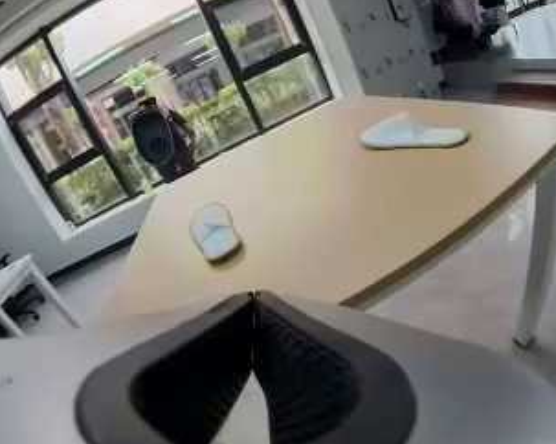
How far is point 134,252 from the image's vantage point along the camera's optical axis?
70.7 centimetres

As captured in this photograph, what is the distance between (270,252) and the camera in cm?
47.5

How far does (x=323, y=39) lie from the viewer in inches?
89.15

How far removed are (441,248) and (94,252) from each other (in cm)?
326.1

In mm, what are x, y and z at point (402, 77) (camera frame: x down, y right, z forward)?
(-1288, 1195, 2235)

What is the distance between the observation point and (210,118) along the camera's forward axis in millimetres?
2704

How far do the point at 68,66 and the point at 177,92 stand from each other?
1.21 m

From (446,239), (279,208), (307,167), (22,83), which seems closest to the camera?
(446,239)

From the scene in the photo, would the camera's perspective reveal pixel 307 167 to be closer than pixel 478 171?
No

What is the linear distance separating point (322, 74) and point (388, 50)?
0.80 meters

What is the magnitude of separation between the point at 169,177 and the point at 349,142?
1.92m

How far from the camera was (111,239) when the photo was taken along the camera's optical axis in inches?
106.49

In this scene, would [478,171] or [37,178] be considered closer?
[478,171]

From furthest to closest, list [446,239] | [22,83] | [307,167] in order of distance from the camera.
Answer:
[22,83] > [307,167] > [446,239]

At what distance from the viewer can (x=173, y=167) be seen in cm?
222.8

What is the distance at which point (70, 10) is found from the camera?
178.6cm

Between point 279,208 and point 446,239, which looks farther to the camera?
point 279,208

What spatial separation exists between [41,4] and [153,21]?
44.41 inches

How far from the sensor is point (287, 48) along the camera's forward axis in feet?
8.24

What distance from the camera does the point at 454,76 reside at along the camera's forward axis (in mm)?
2400

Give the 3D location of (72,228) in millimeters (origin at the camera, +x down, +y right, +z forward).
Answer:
(174, -2337, 2755)

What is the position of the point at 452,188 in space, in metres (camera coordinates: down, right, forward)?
(-0.042, 0.270, 0.393)

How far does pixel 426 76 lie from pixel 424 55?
0.20 meters
